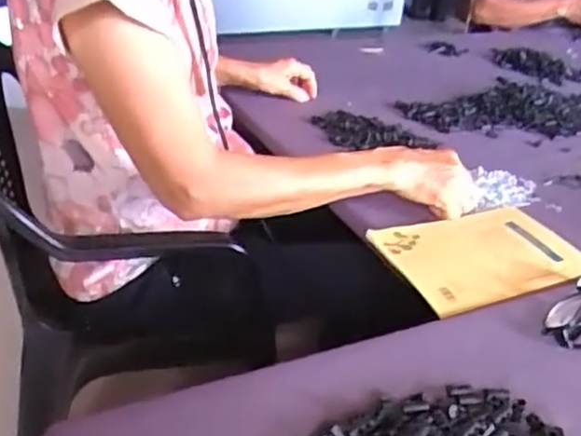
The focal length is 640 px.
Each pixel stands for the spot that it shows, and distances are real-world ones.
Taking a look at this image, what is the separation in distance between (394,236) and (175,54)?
0.971 ft

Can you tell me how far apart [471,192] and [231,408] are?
1.416 ft

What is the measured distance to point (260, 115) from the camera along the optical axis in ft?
3.367

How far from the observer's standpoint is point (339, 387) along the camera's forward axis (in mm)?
477

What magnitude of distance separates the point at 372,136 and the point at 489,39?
3.195 feet

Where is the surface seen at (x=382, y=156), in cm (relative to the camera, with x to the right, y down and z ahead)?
(10.2, -6.7, 70.1)

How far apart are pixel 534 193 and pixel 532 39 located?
106.2 cm

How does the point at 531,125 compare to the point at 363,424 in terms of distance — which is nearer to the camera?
the point at 363,424

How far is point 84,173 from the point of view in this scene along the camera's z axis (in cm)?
73.1

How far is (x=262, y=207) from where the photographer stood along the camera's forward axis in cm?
64.3

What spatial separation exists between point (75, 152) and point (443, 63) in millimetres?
954

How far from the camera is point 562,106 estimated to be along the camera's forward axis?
1.127 m

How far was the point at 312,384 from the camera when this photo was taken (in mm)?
477

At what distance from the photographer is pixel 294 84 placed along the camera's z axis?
1.059 m

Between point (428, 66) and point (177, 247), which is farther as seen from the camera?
point (428, 66)

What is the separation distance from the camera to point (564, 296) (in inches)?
23.50

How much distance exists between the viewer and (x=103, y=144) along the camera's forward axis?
71.1 cm

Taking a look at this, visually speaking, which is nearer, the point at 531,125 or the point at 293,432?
the point at 293,432

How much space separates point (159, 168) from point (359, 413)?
0.965ft

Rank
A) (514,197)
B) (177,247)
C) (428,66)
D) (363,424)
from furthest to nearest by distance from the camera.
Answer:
(428,66), (514,197), (177,247), (363,424)

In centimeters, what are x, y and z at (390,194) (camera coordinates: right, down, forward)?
(11.5, -2.7, 73.2)

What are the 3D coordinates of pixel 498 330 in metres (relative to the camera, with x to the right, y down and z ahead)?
(0.182, 0.098, 0.558)

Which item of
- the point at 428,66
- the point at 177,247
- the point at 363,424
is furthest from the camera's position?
the point at 428,66
